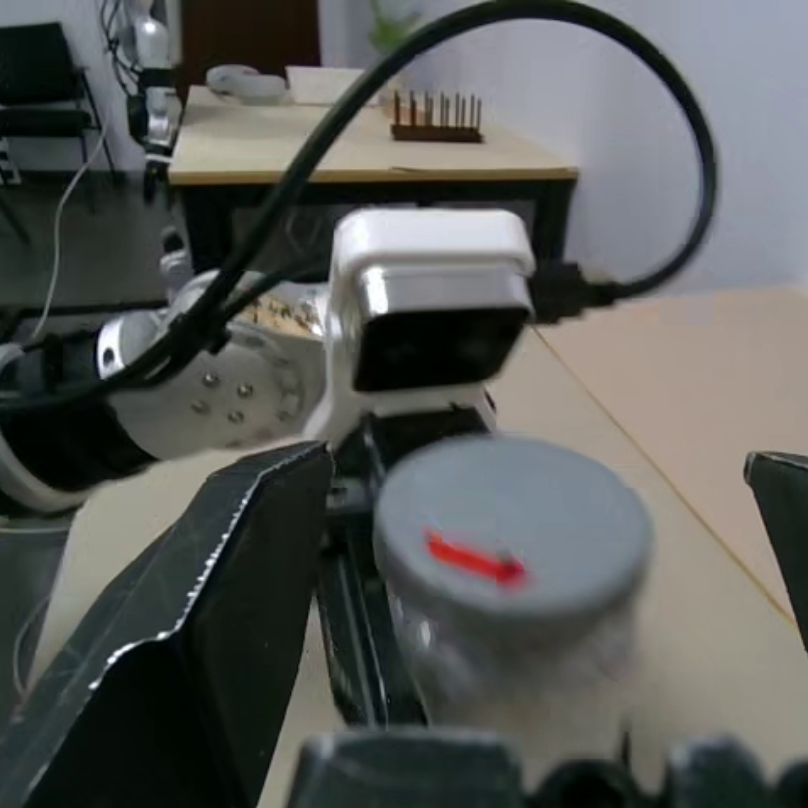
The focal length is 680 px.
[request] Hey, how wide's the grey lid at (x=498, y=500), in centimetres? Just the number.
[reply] 4.5
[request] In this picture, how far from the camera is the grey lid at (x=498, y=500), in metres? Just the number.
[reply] 0.114
